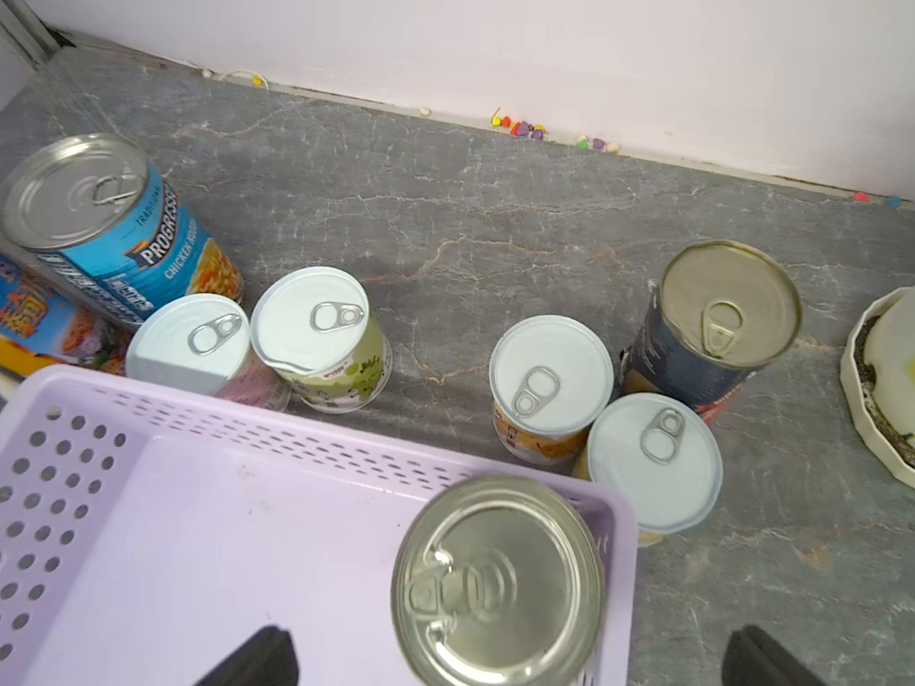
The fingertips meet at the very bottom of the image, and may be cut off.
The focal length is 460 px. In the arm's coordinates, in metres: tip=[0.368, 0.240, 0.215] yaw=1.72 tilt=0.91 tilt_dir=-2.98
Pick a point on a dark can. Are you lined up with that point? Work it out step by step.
Dark can: at (721, 324)
Spot straight below the gripper: (509, 645)
Error right in the picture ≈ 0.109 m
Error up in the picture ≈ 0.139 m
Picture right, in the arm's axes = (cos(yaw), sin(yaw)) = (cos(1.72), sin(1.72)) = (-0.149, 0.989)
Picture up, in the arm's axes = (-sin(yaw), cos(yaw)) = (-0.989, -0.149)
Move = error right × picture right + error up × picture up = 0.109 × (-0.149, 0.989) + 0.139 × (-0.989, -0.149) = (-0.154, 0.087) m
Goal = tip + move = (0.368, 0.240) + (-0.154, 0.087) = (0.214, 0.327) m
Distance to move = √((-0.154)² + 0.087²) = 0.177 m
Lined up (within 0.02 m)? 0.177 ≥ 0.02, so no
